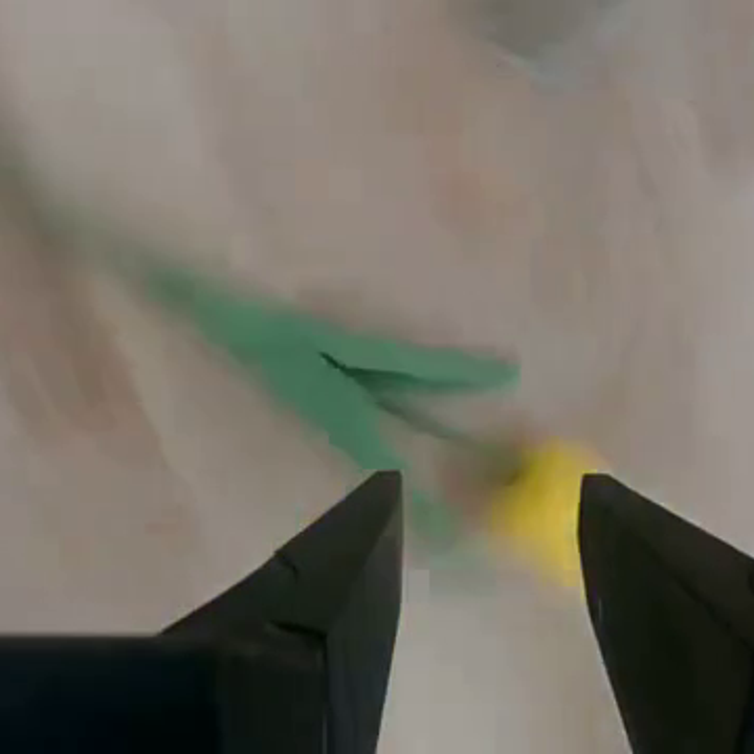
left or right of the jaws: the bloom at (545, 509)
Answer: right
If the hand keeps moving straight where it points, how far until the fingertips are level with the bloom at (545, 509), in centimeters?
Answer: 10.4
